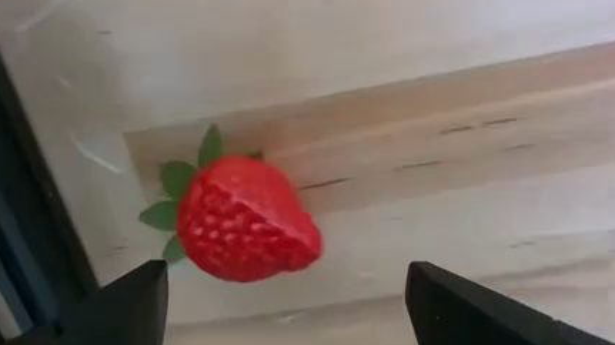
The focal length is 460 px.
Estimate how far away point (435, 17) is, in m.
0.104
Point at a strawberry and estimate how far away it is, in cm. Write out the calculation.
Position in the image: (247, 231)
Endpoints: (186, 254), (285, 177)
Span in pixels = sqrt((285 - 186)^2 + (254 - 177)^2) = 125 px
True span ≈ 3.1 cm
Distance from the camera = focal length * true span / span in pixels = 460 * 3.1 / 125 = 11.4 cm
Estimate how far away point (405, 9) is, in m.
0.105
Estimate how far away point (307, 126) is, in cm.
12.2
